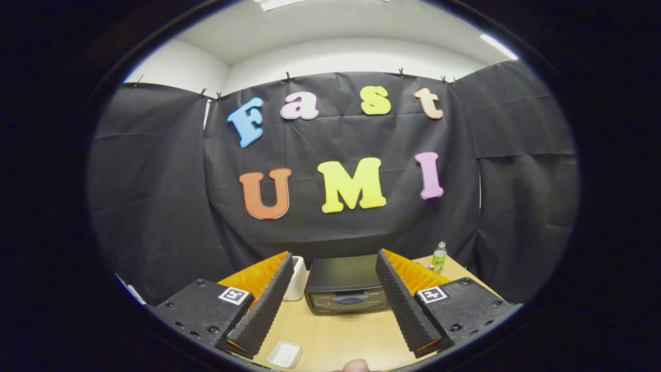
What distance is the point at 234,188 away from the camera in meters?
0.864

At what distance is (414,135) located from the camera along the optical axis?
2.940 feet

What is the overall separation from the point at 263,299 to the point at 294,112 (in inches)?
41.16

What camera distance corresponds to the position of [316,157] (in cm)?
89.2

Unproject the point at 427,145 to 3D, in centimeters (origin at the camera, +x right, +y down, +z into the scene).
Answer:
(57.2, -30.2, 88.7)

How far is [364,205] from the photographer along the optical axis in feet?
2.881

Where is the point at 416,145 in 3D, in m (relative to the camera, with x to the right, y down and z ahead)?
(0.500, -0.301, 0.897)

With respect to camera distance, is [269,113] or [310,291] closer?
[310,291]

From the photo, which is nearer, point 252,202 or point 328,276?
point 328,276

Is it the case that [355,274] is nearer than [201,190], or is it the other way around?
[355,274]

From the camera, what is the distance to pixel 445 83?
85.0 cm

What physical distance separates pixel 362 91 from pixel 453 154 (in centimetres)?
76.7

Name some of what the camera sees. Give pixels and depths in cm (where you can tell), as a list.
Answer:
- small white tray (284, 354)
- white container (296, 278): 55.7 cm
- wooden table (341, 336)
- green label (440, 261): 53.9 cm
- black toaster oven (345, 287): 41.6 cm

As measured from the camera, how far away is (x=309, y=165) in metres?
0.889

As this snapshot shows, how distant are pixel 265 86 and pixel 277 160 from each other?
0.690m

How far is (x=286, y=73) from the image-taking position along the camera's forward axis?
0.895 meters

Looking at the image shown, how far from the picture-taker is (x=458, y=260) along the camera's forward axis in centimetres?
85.6

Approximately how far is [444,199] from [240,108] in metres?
1.508
